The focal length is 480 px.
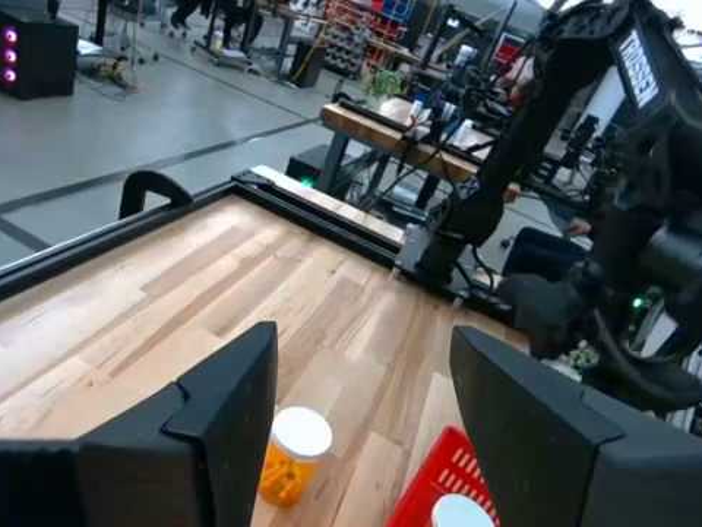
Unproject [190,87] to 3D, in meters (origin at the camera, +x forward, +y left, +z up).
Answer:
(4.639, 1.600, 1.755)

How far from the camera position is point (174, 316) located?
497 millimetres

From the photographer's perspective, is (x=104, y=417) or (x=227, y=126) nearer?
(x=104, y=417)

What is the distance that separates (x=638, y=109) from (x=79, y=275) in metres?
0.57

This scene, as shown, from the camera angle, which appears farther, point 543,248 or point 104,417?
point 543,248

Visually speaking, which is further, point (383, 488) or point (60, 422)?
point (383, 488)

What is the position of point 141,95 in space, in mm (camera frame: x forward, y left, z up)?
(3941, 1791, 1426)

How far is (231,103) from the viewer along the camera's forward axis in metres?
4.64

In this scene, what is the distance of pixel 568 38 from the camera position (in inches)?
21.01

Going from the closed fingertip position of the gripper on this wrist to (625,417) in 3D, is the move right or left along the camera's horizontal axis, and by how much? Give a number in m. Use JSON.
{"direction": "right", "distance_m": 0.033}

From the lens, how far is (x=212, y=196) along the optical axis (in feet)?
2.46

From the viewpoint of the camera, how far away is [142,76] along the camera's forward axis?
4.39 m

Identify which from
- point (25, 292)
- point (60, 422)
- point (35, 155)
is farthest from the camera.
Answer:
point (35, 155)

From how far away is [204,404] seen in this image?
0.07m

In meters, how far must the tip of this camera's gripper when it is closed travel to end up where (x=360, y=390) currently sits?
0.41

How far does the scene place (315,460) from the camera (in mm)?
337

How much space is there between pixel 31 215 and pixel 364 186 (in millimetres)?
1599

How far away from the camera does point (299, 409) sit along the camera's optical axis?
362 millimetres

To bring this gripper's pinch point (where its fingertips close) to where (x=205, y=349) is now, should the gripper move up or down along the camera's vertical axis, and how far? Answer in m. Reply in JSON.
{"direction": "down", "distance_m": 0.067}

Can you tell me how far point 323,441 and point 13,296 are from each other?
0.33 metres

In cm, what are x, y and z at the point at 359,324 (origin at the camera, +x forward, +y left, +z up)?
(61.1, -0.9, -7.8)

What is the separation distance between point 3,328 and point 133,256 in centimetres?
17.7

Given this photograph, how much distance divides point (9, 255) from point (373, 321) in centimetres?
179.4

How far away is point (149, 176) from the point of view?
657 millimetres

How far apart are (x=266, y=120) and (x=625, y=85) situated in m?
4.40

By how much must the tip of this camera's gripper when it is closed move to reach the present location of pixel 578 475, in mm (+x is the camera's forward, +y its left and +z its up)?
(-45, -26, -9)

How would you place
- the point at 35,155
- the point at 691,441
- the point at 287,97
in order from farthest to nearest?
the point at 287,97
the point at 35,155
the point at 691,441
